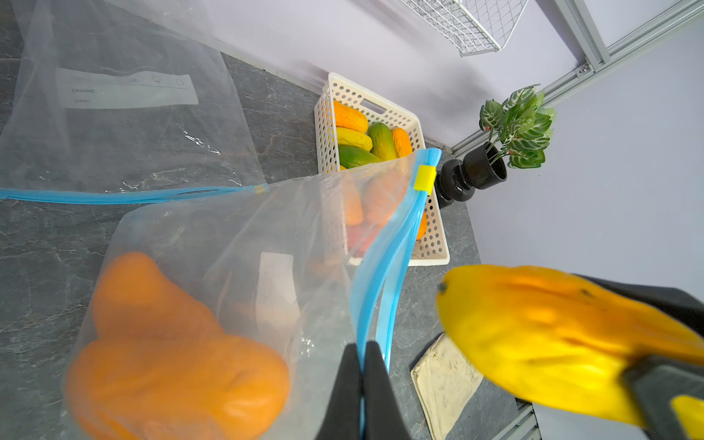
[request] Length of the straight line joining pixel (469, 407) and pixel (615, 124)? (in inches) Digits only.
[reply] 27.0
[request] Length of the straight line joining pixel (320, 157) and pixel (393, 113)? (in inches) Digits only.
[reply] 8.1
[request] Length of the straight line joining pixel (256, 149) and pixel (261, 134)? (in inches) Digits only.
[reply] 1.3
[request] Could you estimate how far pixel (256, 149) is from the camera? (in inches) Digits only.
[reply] 16.3
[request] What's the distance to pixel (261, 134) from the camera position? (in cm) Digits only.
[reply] 42.9
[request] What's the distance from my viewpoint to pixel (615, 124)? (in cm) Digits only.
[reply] 57.2
